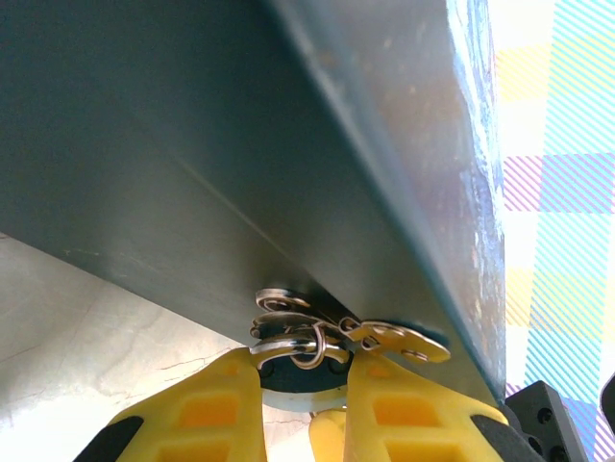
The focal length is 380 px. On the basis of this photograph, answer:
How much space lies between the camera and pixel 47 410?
0.302 feet

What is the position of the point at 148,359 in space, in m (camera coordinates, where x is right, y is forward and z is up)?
(-0.047, 0.115, -0.039)

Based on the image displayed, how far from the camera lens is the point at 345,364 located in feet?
0.278

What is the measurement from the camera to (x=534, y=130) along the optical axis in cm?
58.1

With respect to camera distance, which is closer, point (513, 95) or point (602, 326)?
point (602, 326)

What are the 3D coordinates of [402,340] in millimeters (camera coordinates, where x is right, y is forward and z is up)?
(20, 77, -22)

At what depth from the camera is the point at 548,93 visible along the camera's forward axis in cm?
57.5

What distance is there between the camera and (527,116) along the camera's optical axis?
589mm

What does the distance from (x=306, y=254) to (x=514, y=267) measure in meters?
0.618

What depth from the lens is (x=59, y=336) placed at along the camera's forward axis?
9.3 centimetres

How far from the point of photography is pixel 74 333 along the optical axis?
96 millimetres

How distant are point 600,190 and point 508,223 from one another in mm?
124

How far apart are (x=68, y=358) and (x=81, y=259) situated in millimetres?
28

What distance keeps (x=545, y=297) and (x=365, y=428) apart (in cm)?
61.3

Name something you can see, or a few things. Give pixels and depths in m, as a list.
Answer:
- padlock (298, 377): 0.077 m

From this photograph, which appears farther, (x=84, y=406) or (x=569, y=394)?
(x=569, y=394)

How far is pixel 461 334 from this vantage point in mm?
74
